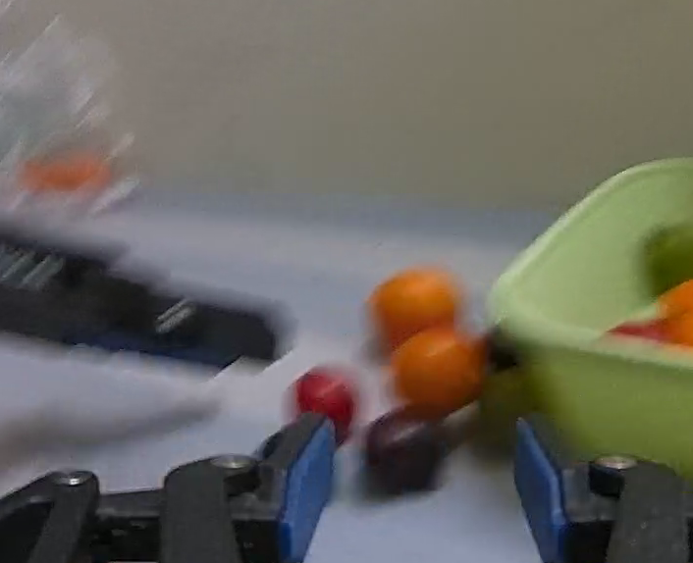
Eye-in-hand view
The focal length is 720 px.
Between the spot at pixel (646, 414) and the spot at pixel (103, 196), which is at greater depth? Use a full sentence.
Seen from the camera, of the spot at pixel (646, 414) and the spot at pixel (103, 196) the further one is the spot at pixel (103, 196).
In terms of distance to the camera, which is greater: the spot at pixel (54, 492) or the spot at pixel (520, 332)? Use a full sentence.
Between the spot at pixel (520, 332) and the spot at pixel (54, 492), the one that lies farther from the camera is the spot at pixel (520, 332).
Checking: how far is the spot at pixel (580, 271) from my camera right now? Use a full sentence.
The distance from the camera to the spot at pixel (580, 271) is 25.3 centimetres.
